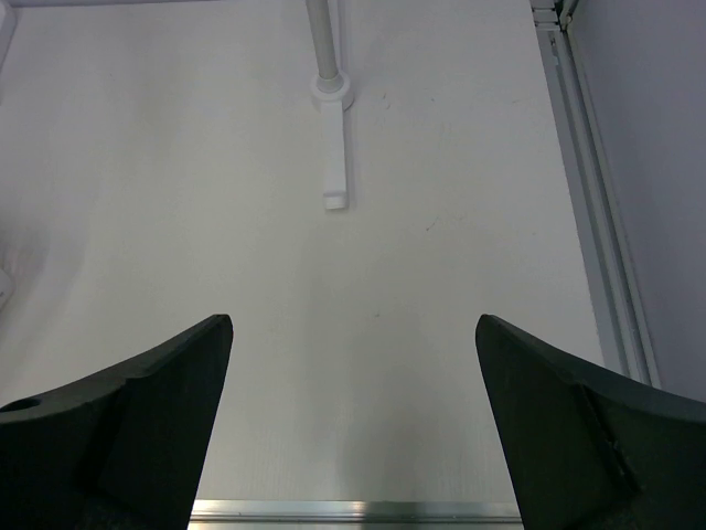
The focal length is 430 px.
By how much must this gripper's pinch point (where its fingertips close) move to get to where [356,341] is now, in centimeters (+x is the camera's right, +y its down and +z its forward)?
(0.1, 5.9, 32.5)

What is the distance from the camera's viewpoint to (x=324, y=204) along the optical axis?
21.09 inches

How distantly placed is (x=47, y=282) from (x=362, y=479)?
431 millimetres

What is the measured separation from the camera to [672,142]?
1.517 feet

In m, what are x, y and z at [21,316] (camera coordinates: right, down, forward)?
(-0.391, 0.054, 0.497)

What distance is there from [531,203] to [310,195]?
273 mm

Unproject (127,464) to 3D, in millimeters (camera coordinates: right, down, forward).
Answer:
(-45, 38, 83)

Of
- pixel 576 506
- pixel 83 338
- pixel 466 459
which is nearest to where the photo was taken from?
pixel 576 506

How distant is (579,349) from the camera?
0.465 meters

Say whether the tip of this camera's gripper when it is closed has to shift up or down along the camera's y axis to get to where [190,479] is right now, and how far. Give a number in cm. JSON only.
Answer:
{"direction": "down", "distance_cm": 3.6}

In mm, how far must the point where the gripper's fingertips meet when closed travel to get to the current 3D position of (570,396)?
78

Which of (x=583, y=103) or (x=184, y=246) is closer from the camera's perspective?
(x=184, y=246)

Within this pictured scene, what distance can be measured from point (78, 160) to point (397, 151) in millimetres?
427

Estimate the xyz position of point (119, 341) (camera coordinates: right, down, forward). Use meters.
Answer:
(-0.267, 0.081, 0.482)

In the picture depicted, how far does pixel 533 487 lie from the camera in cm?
10.4

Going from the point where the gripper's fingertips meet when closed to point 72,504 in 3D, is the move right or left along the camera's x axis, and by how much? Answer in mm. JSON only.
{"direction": "left", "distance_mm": 44}

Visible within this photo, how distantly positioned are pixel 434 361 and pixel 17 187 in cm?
57.8

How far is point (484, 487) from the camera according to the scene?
0.419 meters

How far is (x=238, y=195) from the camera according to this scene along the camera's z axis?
54.6 centimetres

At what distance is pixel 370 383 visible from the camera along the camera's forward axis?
1.501ft

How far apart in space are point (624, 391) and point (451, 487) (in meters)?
0.390

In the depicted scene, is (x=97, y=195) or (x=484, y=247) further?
(x=97, y=195)

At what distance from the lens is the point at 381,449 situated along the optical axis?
43.3cm

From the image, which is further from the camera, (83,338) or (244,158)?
(244,158)

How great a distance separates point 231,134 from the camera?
1.906ft

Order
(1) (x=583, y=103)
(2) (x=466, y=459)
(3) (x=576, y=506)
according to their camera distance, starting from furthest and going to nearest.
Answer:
1. (1) (x=583, y=103)
2. (2) (x=466, y=459)
3. (3) (x=576, y=506)

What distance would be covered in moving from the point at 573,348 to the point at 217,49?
0.631 meters
